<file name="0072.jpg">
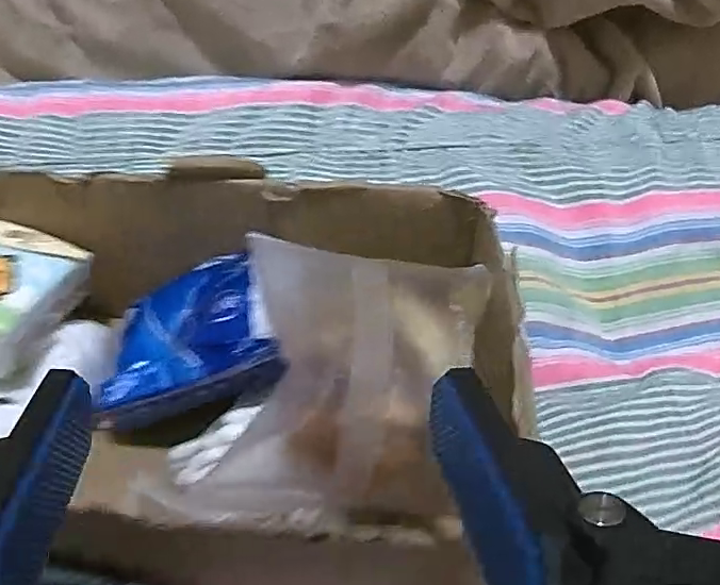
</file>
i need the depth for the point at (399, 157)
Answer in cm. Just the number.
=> 32.2
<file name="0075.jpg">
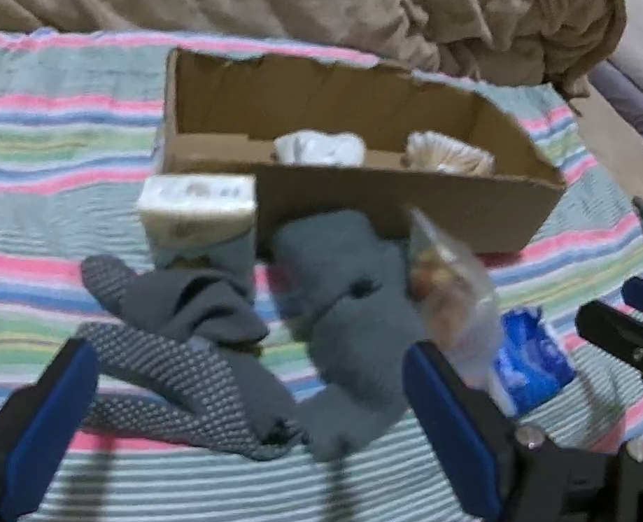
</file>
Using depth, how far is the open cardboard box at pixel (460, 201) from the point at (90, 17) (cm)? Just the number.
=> 38.4
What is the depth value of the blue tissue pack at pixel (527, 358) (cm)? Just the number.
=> 22.6
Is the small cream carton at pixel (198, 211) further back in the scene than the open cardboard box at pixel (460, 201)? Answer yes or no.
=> No.
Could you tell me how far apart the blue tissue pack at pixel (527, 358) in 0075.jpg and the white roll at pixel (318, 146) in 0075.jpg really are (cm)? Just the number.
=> 17.9
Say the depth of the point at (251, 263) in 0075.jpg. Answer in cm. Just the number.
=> 18.2
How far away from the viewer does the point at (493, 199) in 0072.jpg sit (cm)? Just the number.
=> 30.4
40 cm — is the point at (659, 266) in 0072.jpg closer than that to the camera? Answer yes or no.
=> Yes.
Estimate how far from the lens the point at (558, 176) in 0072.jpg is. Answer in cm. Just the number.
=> 31.8
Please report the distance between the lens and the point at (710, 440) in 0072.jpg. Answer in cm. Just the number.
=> 22.6
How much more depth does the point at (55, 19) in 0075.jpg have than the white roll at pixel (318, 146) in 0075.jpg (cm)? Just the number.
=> 6.9
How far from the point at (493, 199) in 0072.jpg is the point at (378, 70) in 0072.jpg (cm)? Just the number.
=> 10.1
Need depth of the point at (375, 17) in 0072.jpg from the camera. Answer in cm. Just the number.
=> 32.4
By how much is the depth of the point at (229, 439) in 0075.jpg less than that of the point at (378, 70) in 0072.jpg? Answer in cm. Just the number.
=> 19.0
